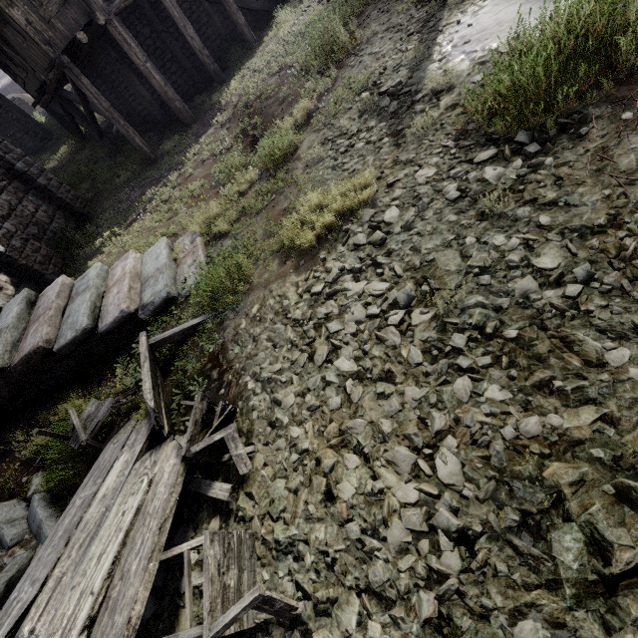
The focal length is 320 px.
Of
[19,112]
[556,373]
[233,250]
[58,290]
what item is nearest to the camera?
[556,373]

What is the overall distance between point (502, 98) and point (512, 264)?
2.68 m

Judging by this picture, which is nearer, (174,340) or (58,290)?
(174,340)

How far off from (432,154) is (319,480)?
14.0 ft

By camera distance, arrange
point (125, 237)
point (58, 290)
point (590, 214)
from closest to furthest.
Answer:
1. point (590, 214)
2. point (58, 290)
3. point (125, 237)

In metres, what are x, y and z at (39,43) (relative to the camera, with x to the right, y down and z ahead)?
(-9.22, -9.09, 10.52)

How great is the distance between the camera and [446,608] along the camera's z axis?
2.03 metres

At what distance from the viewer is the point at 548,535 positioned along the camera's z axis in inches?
75.7

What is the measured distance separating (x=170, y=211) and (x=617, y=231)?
34.5 feet

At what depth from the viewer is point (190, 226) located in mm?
7449

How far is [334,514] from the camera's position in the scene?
2.66m

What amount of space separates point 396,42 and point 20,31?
1287 centimetres

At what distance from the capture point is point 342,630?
225 centimetres

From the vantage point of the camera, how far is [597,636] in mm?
1680

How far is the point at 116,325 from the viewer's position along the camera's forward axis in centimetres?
586

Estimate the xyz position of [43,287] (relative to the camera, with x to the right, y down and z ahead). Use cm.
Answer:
(-809, -92, 937)

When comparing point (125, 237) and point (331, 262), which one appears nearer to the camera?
point (331, 262)

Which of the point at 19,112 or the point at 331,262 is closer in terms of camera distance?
the point at 331,262

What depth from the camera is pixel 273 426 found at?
11.3 ft

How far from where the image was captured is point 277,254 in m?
5.06

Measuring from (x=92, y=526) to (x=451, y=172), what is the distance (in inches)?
215

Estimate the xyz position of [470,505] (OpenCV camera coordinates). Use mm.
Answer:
(1055, 1306, 2229)

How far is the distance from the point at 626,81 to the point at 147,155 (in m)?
15.0
